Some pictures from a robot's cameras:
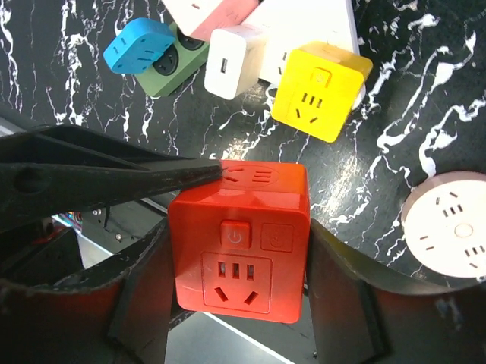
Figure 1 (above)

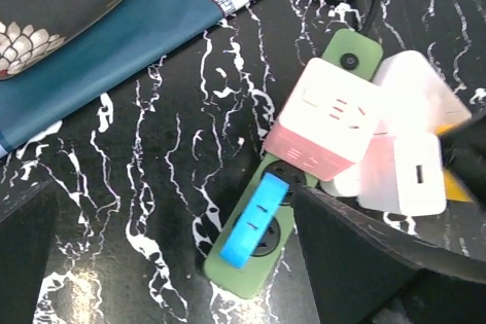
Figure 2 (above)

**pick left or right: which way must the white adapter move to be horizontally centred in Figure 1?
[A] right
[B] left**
B

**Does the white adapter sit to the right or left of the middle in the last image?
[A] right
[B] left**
A

